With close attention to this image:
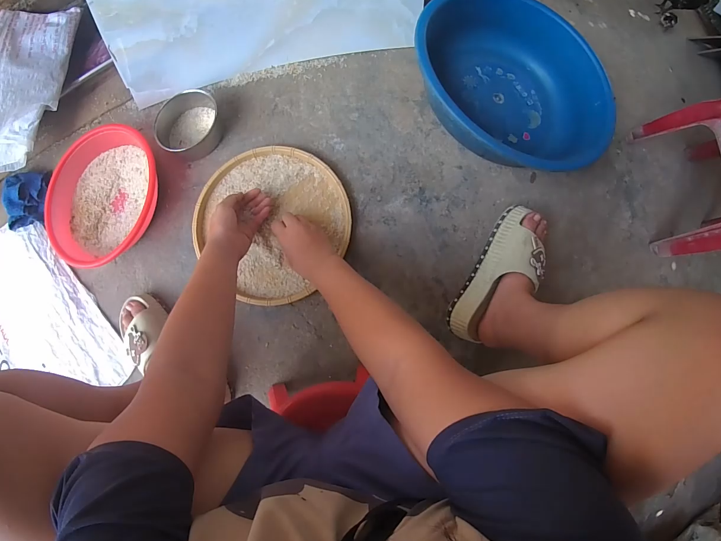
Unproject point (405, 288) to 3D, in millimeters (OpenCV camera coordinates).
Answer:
(77, 30, 622)

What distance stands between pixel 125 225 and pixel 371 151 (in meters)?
0.474

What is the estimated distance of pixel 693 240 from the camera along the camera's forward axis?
55.7 cm

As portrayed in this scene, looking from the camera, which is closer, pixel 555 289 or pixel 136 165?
pixel 136 165

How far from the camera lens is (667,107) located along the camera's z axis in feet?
2.311

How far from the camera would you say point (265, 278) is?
1.964 ft

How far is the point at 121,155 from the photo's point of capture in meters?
0.572

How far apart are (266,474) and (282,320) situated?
0.324 metres

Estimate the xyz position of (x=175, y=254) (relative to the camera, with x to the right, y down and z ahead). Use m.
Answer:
(-0.332, -0.033, 0.596)

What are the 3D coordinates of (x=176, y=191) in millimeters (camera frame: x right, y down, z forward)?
(-337, -149, 600)

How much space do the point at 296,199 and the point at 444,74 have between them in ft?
1.238

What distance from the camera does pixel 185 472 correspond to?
216mm

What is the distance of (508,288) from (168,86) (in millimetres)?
730

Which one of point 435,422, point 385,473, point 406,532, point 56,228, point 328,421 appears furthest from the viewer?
point 56,228

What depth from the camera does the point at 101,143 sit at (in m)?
0.547

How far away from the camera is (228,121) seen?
61.8 cm

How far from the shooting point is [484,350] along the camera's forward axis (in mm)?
606

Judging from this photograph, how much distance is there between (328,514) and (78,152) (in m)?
0.734

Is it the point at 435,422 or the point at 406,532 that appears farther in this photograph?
the point at 435,422

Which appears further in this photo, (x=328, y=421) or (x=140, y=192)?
(x=140, y=192)

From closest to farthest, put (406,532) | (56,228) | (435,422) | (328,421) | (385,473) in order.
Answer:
(406,532) < (435,422) < (385,473) < (328,421) < (56,228)

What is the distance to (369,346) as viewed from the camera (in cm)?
35.5

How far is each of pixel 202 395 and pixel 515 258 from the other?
47.8cm
